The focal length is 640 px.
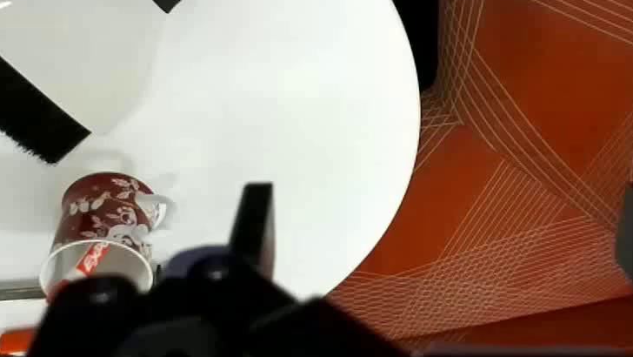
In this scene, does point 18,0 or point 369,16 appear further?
point 369,16

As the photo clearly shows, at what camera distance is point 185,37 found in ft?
1.715

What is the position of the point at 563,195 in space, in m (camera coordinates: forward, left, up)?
(1.093, -0.424, -0.028)

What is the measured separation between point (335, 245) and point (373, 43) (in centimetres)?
25.1

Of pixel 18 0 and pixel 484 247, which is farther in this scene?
pixel 484 247

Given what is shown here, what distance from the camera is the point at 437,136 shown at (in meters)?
0.983

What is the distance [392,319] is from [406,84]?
2.491 ft

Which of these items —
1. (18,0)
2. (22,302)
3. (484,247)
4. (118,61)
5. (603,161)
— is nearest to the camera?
(18,0)

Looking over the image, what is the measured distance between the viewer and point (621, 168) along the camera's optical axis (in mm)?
1067

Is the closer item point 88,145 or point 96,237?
point 96,237

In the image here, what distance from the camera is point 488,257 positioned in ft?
3.843

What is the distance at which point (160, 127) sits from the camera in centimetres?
57.8

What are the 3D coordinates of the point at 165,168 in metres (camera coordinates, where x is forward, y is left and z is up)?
(0.608, 0.143, 0.010)

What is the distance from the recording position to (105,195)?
1.894 feet

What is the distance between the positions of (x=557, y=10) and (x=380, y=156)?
406mm

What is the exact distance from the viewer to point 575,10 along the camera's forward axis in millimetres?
861

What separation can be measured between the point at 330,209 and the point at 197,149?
15.8 centimetres

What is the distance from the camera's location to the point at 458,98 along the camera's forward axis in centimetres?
95.0

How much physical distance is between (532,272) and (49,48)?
98.5 centimetres

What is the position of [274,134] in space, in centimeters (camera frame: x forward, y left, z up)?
(60.0, 4.0, 4.2)

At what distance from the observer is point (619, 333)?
1216 mm

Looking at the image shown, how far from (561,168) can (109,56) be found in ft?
2.580

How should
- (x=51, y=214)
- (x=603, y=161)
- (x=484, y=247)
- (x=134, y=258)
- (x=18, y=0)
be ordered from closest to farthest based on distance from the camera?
(x=18, y=0), (x=134, y=258), (x=51, y=214), (x=603, y=161), (x=484, y=247)
